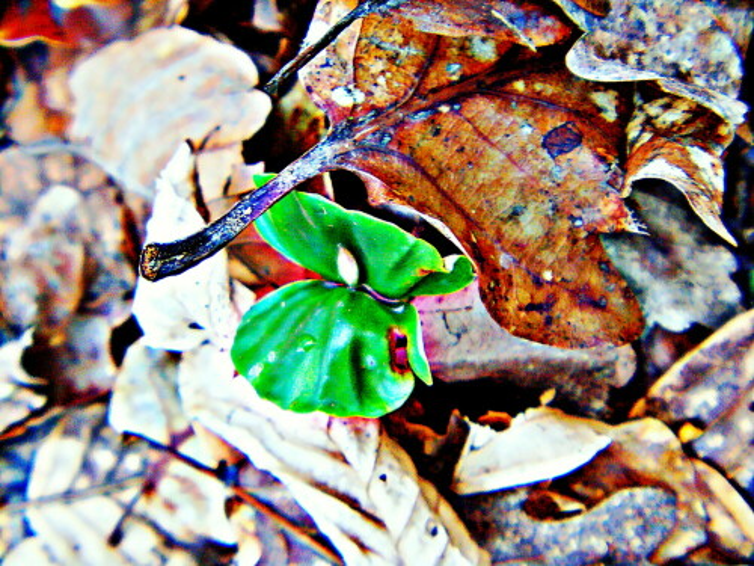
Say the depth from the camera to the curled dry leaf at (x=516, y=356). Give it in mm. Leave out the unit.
148

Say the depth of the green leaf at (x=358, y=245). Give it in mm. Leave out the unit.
132

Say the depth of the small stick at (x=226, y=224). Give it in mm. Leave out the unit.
112

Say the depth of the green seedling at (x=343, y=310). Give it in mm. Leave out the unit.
138

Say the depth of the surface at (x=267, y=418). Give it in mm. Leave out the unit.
148

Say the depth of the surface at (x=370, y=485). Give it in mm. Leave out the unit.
142

